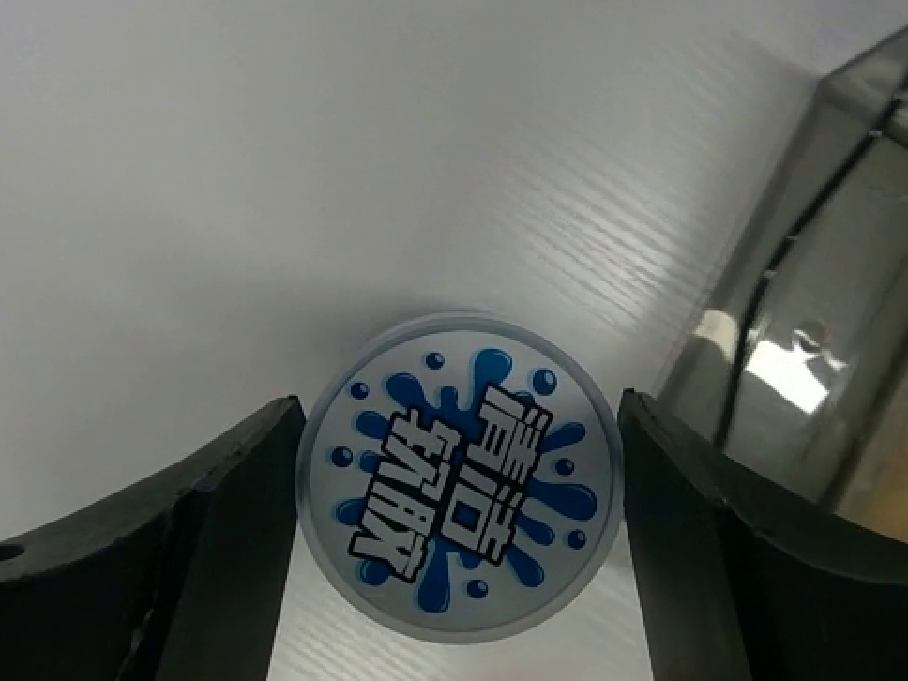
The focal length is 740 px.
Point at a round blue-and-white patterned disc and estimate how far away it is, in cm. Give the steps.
Pixel: (462, 456)
Edges: (346, 597), (576, 366)
Size in the image = √((576 - 346)² + (597 - 366)²) = 326 px
Real size ≈ 6.2 cm
Distance from the camera = focal length × real size / size in the image = 740 × 6.2 / 326 = 14.1 cm
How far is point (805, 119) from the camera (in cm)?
23.9
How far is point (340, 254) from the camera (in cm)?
22.6
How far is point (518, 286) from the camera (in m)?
0.23
